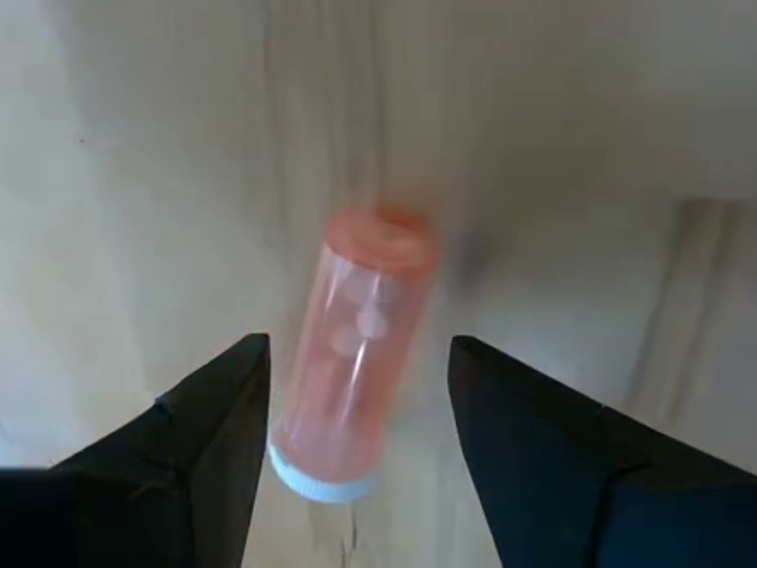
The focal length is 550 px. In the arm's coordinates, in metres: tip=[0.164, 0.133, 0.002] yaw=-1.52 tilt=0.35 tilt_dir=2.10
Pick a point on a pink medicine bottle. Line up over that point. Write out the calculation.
Pink medicine bottle: at (378, 255)
Spot straight below the gripper: (370, 362)
Gap right in the picture ~ 0.000 m
Gap up in the picture ~ 0.022 m
Picture right, in the arm's axes = (cos(yaw), sin(yaw)) = (cos(-1.52), sin(-1.52)) = (0.051, -0.999)
Picture up, in the arm's axes = (-sin(yaw), cos(yaw)) = (0.999, 0.051)
Move = gap right * picture right + gap up * picture up = 0.000 * (0.051, -0.999) + 0.022 * (0.999, 0.051) = (0.022, 0.001) m
New position = tip + move = (0.164, 0.133) + (0.022, 0.001) = (0.186, 0.134) m
Distance to move = sqrt(0.022**2 + 0.001**2) = 0.022 m
Lined up before moving (within 0.02 m)? 0.022 >= 0.02, so no
